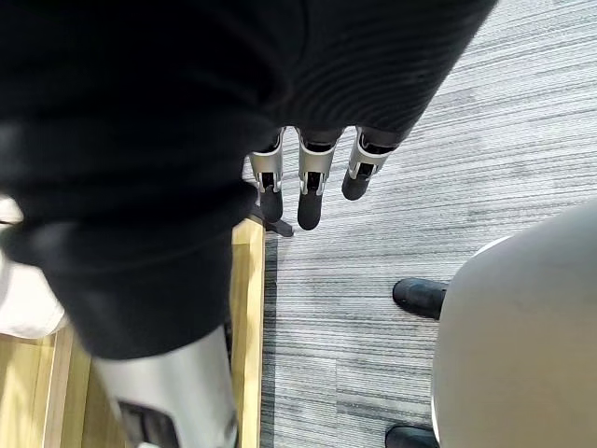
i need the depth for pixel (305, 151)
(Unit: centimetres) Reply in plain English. Pixel (305, 151) sits 12.3cm from the camera.
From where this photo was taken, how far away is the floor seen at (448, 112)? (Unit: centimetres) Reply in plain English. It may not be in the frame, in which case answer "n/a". The distance from the camera to the floor seen at (448, 112) is 57.4cm.
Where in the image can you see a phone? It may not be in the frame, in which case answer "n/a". n/a
